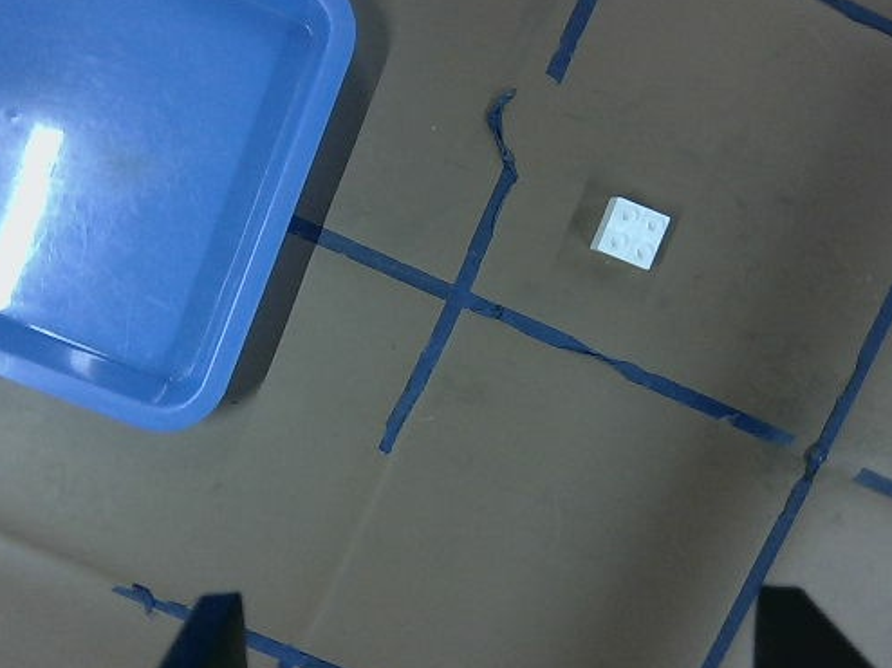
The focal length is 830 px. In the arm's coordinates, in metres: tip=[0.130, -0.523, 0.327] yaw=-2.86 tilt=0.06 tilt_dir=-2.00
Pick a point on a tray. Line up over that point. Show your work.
Tray: at (98, 76)
Where the gripper would land: (436, 377)
Gap right in the image ≈ -0.186 m
Gap up in the image ≈ 0.174 m
Image right, in the arm's axes = (cos(yaw), sin(yaw)) = (cos(-2.86), sin(-2.86)) = (-0.961, -0.278)
Image up, in the arm's axes = (-sin(yaw), cos(yaw)) = (0.278, -0.961)
Move = gap right × image right + gap up × image up = -0.186 × (-0.961, -0.278) + 0.174 × (0.278, -0.961) = (0.227, -0.116) m
Goal = tip + move = (0.130, -0.523) + (0.227, -0.116) = (0.357, -0.639) m
Distance to move = √(0.227² + (-0.116)²) = 0.255 m
Lined up already (within 0.02 m)? 0.255 ≥ 0.02, so no
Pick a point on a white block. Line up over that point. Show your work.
White block: at (632, 230)
Where the gripper would land: (436, 377)
Gap right in the image ≈ 0.110 m
Gap up in the image ≈ 0.084 m
Image right, in the arm's axes = (cos(yaw), sin(yaw)) = (cos(-2.86), sin(-2.86)) = (-0.961, -0.278)
Image up, in the arm's axes = (-sin(yaw), cos(yaw)) = (0.278, -0.961)
Move = gap right × image right + gap up × image up = 0.110 × (-0.961, -0.278) + 0.084 × (0.278, -0.961) = (-0.082, -0.111) m
Goal = tip + move = (0.130, -0.523) + (-0.082, -0.111) = (0.048, -0.634) m
Distance to move = √((-0.082)² + (-0.111)²) = 0.138 m
Lined up already (within 0.02 m)? 0.138 ≥ 0.02, so no
